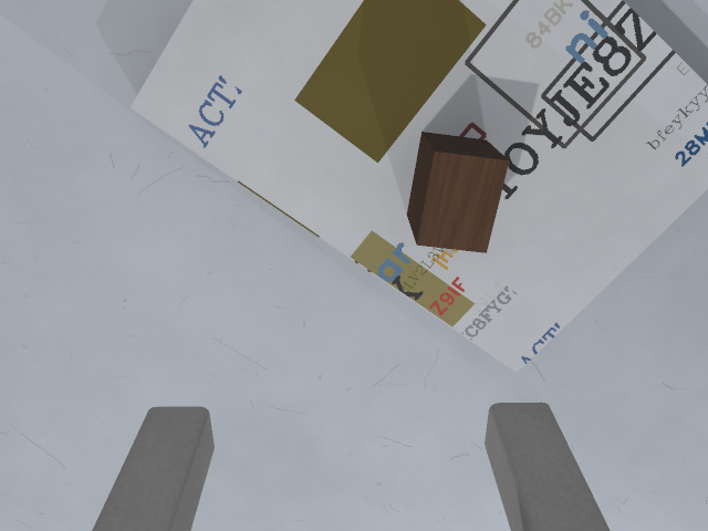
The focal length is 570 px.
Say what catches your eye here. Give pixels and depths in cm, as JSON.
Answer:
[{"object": "book", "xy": [460, 71], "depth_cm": 19.2}, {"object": "block", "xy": [456, 191], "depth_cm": 17.9}]

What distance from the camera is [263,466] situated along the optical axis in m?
0.28

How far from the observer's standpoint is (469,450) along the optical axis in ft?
0.92

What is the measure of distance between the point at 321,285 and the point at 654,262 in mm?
140

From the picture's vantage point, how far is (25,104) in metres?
0.21

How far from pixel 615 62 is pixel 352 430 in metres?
0.19

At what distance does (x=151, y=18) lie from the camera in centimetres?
19.6

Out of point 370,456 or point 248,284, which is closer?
point 248,284

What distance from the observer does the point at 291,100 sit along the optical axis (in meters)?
0.20

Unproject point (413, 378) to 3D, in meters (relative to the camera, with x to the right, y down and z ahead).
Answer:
(0.027, 0.052, 0.261)

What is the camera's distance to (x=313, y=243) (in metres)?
0.23

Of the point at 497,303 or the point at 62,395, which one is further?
the point at 62,395

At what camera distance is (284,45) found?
18.7cm

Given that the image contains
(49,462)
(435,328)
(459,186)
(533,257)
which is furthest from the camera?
(49,462)

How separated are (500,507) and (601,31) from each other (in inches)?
9.04

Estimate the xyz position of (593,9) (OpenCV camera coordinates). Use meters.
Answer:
(0.078, -0.083, 0.185)

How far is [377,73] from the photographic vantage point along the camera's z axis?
19.2 cm

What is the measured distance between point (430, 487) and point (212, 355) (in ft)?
0.43
